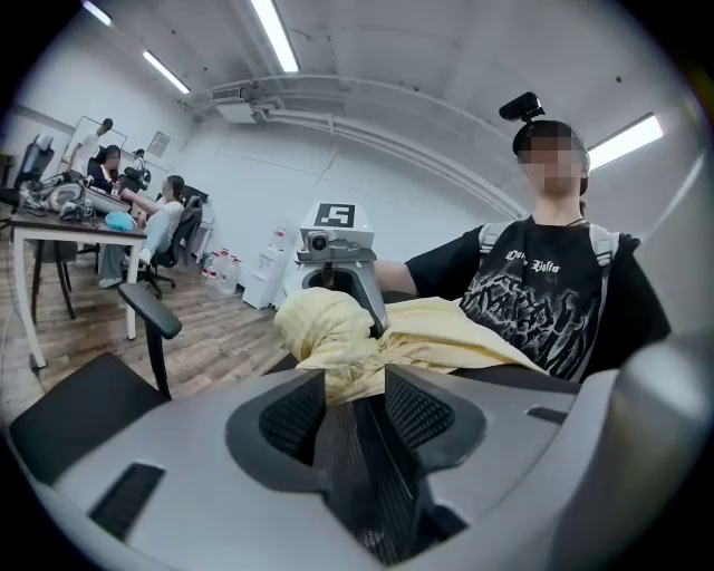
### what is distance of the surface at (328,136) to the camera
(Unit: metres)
It's about 2.247 metres away.

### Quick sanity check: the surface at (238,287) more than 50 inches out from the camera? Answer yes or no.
Yes.

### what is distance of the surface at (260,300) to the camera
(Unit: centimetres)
About 210.6 centimetres from the camera.

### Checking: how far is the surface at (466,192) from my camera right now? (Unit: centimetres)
It's roughly 214.8 centimetres from the lens.

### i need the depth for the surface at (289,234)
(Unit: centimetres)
That's 219.8 centimetres.

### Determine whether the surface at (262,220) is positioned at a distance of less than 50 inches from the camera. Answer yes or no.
No.

